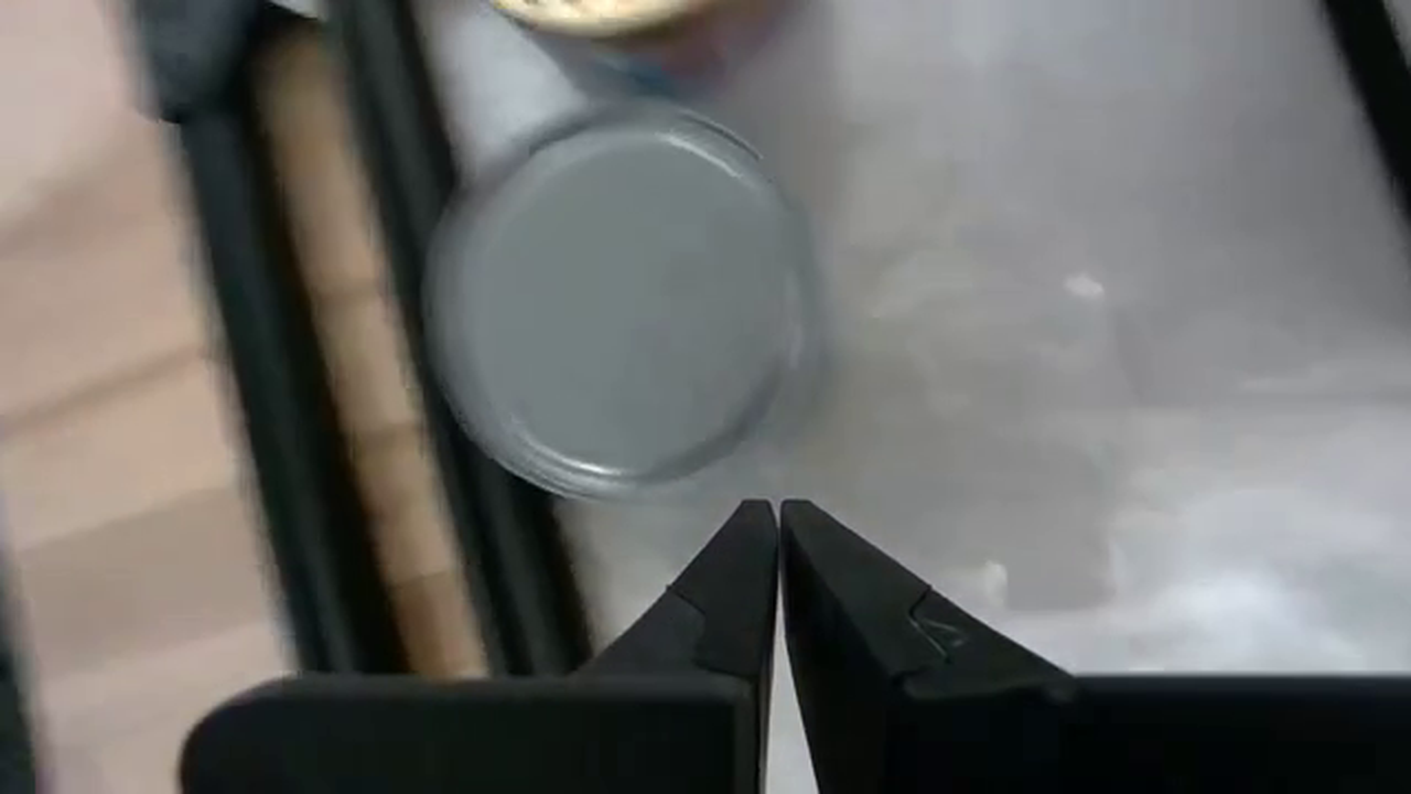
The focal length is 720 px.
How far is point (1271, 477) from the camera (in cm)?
15.8
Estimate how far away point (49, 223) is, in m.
0.224
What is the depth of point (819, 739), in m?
0.083
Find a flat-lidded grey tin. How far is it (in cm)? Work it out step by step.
Position in the image: (620, 279)
Opposite edges: (521, 158), (726, 458)
Apparent size = sqrt((726 - 521)^2 + (458 - 158)^2) = 363 px
True size ≈ 8.1 cm
Distance = focal length * true size / apparent size = 720 * 8.1 / 363 = 16.1 cm
